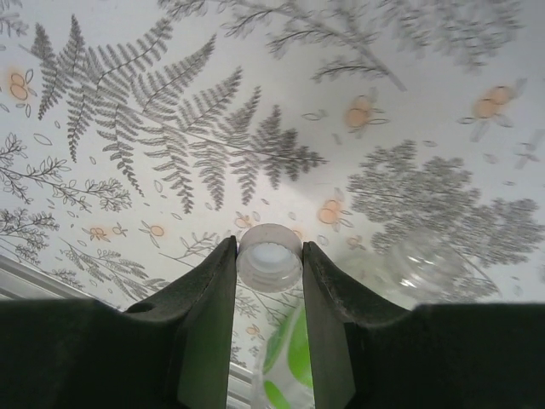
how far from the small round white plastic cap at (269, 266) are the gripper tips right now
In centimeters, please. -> The small round white plastic cap at (269, 266) is located 0.9 cm from the end effector's fingertips.
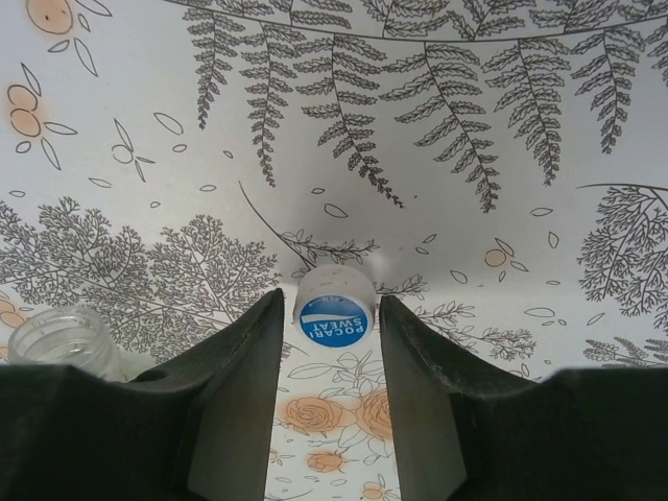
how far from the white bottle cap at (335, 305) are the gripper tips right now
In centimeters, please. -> The white bottle cap at (335, 305) is located 0.6 cm from the end effector's fingertips.
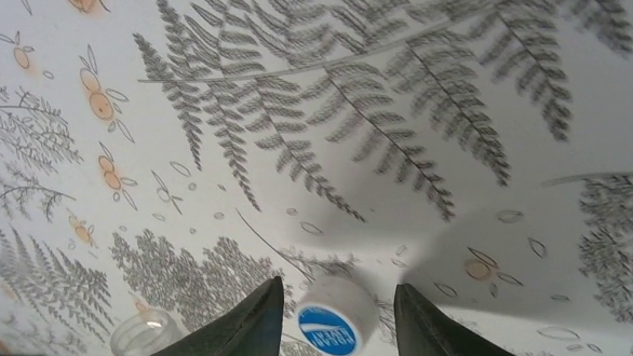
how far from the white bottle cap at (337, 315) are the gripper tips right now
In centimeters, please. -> The white bottle cap at (337, 315) is located 1.0 cm from the end effector's fingertips.
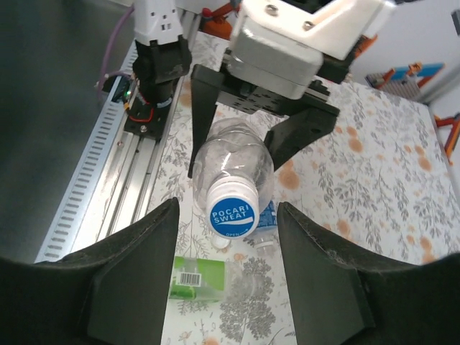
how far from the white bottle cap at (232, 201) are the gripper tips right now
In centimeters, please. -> The white bottle cap at (232, 201) is located 0.4 cm from the end effector's fingertips.
